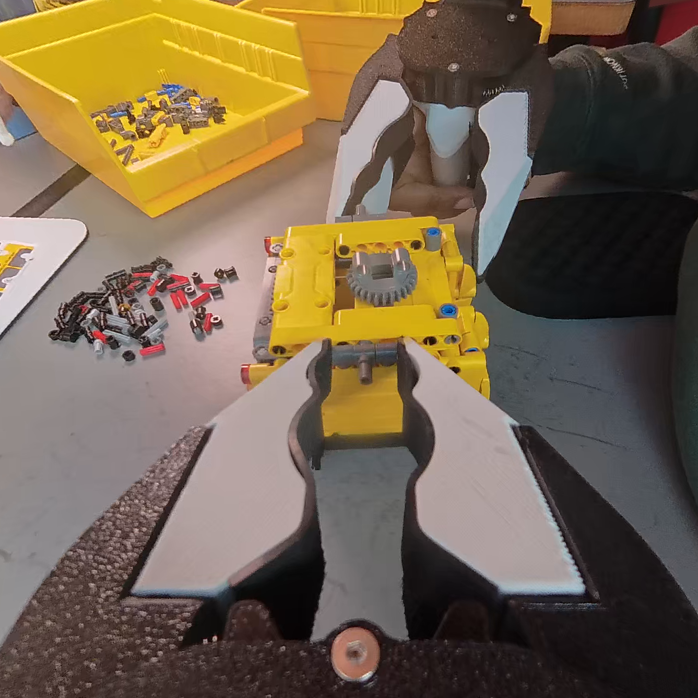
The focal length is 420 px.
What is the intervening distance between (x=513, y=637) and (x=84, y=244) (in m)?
0.451

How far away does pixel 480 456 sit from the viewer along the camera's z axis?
0.085 metres

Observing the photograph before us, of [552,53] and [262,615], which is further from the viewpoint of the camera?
[552,53]

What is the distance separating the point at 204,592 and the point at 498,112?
244 mm

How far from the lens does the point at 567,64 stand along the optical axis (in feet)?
1.034

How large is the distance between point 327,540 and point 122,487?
0.121 meters

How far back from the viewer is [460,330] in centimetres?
16.6

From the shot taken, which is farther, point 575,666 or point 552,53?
point 552,53

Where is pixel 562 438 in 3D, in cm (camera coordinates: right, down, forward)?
(12.2, 5.3, 23.0)

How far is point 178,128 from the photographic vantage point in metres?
0.535

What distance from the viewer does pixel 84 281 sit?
365mm

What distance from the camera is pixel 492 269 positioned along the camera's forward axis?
311mm

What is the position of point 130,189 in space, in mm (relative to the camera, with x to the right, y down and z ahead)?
(-185, -132, 384)

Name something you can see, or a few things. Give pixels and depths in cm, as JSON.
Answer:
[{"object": "grey cross-pin", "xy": [365, 351], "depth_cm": 15.2}]

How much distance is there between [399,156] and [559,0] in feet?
1.620

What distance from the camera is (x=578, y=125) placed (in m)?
0.322

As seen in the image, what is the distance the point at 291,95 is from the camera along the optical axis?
18.27 inches
